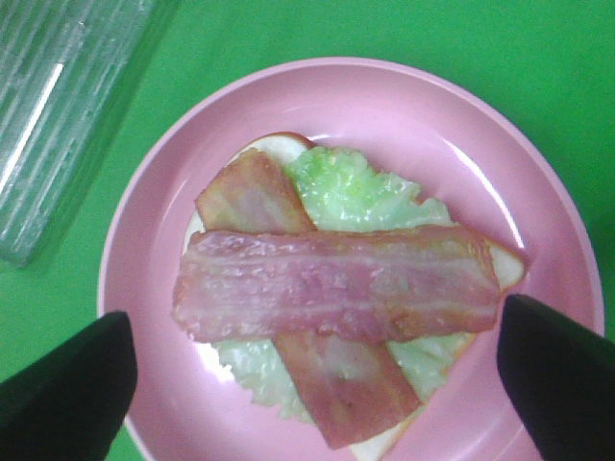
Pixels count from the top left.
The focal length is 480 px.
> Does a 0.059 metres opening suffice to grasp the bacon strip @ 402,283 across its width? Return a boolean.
True
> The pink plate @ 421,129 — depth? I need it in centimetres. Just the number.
20.8
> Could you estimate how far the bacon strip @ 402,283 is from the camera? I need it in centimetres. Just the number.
19.1
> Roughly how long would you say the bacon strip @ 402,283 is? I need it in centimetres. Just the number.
13.3
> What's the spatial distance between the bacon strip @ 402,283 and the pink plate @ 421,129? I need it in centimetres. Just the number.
6.8
